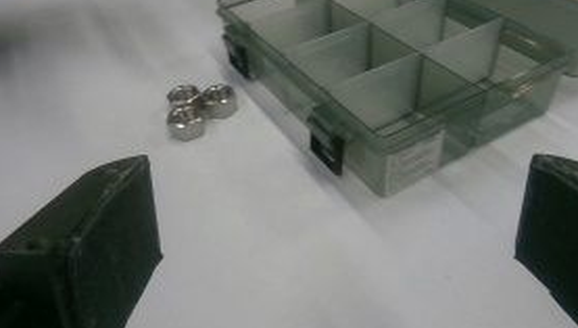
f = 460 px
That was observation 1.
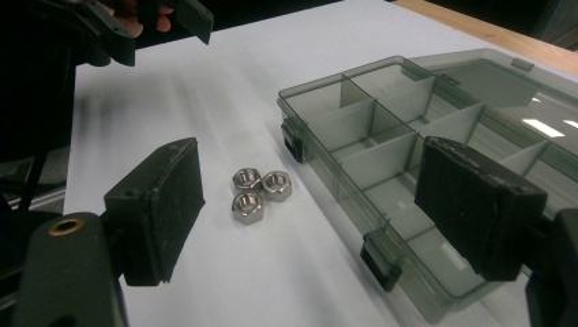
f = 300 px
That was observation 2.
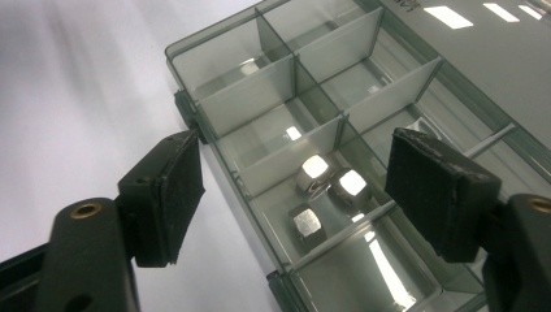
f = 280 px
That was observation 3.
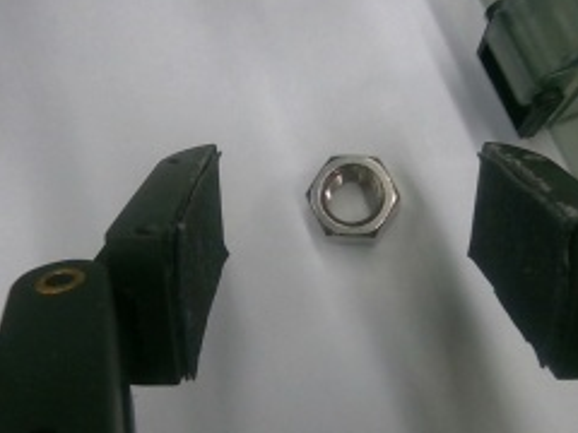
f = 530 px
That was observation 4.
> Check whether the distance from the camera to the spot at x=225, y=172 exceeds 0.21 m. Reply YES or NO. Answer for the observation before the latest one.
NO.
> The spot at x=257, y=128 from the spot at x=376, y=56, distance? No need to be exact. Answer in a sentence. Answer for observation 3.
That's roughly 0.10 m.
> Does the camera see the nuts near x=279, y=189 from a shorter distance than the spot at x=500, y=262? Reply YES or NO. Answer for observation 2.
NO.
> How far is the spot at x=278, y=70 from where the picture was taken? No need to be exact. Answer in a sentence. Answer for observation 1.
It's about 0.27 m away.
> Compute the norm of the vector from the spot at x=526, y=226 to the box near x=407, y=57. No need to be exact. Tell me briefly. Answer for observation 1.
0.17 m
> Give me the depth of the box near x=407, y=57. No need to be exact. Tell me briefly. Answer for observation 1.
Around 0.25 m.
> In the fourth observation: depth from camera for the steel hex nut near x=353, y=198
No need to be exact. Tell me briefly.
Around 0.14 m.
